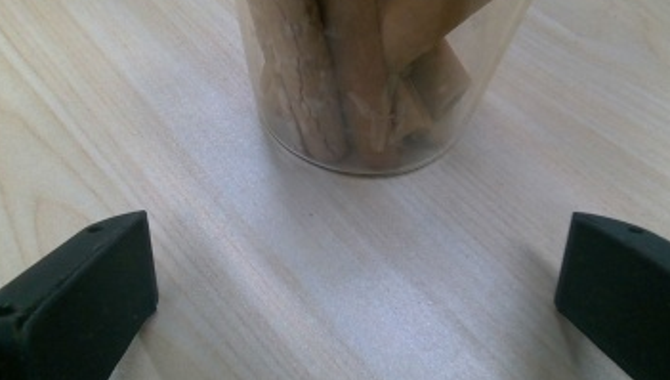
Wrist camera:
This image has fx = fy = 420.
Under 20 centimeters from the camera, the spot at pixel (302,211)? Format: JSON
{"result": true}
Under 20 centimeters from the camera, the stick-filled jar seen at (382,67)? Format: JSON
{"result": true}
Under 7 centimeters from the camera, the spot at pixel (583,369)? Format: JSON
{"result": false}
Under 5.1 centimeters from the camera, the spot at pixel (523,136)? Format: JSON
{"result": false}
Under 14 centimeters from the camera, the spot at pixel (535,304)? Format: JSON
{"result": true}
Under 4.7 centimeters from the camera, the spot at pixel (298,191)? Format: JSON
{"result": false}
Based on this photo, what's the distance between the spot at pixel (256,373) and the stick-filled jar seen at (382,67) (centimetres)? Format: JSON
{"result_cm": 6.9}
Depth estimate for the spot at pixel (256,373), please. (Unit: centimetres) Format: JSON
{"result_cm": 8.7}
